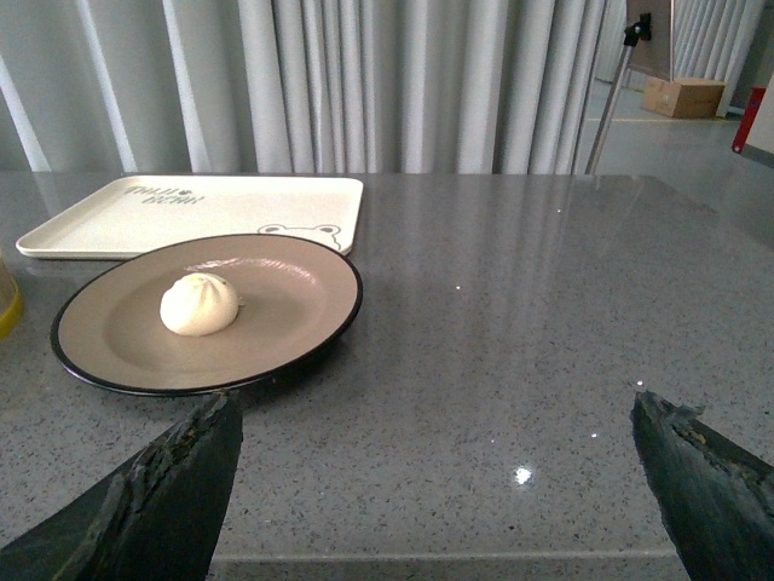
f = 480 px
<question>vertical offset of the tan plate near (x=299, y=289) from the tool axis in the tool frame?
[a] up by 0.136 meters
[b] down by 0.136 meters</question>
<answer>b</answer>
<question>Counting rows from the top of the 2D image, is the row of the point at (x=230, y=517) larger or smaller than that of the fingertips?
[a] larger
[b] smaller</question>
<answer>a</answer>
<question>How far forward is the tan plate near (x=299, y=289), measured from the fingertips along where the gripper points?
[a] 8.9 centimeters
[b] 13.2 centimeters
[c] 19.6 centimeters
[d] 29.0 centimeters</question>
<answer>d</answer>
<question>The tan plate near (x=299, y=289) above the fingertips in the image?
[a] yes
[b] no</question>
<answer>a</answer>
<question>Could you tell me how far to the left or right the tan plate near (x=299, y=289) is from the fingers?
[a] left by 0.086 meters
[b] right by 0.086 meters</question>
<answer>a</answer>
